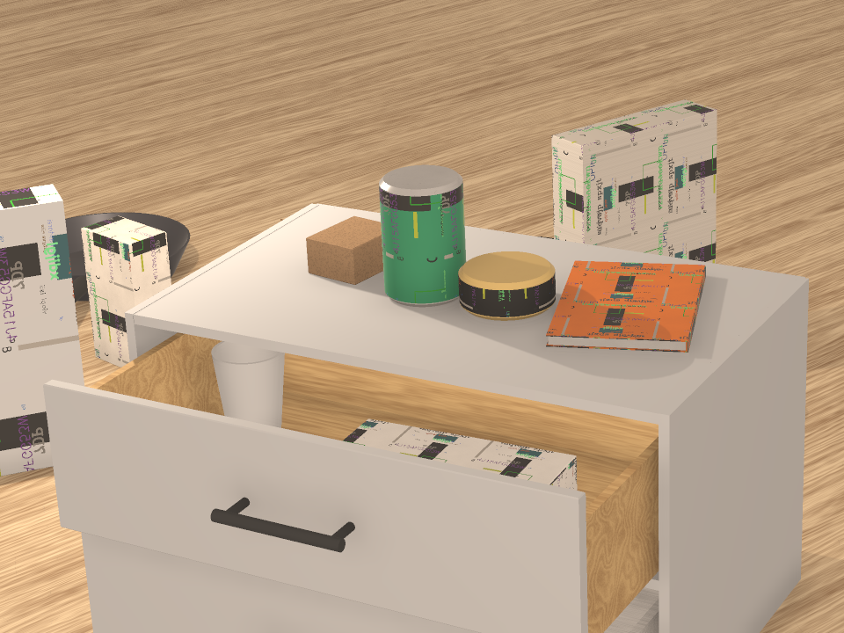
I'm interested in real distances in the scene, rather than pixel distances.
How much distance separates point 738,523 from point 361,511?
1.195 feet

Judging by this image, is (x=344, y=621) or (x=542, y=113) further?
(x=542, y=113)

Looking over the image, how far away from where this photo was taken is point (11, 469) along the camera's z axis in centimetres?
228.5

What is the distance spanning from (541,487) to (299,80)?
2184 mm

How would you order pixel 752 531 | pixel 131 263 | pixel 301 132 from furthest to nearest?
1. pixel 301 132
2. pixel 131 263
3. pixel 752 531

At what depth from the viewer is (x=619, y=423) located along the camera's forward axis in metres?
1.884

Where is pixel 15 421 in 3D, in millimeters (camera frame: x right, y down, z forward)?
(-436, 113, 2266)

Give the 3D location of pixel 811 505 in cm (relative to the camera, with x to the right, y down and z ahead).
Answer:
(39.4, 19.1, 214.0)

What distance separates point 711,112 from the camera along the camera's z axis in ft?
7.856

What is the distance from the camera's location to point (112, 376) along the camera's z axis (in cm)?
184.8

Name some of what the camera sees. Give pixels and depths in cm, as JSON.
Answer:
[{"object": "book", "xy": [628, 307], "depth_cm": 181.8}, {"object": "cup", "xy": [250, 382], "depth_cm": 191.2}]

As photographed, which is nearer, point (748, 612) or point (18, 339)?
point (748, 612)

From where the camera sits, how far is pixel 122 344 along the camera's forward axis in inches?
99.28

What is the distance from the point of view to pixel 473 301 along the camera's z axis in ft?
6.010

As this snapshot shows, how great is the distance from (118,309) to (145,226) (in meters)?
0.103

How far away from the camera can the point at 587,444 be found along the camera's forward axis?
6.264 feet

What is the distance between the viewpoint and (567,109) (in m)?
3.430

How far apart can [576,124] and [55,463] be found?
5.589ft
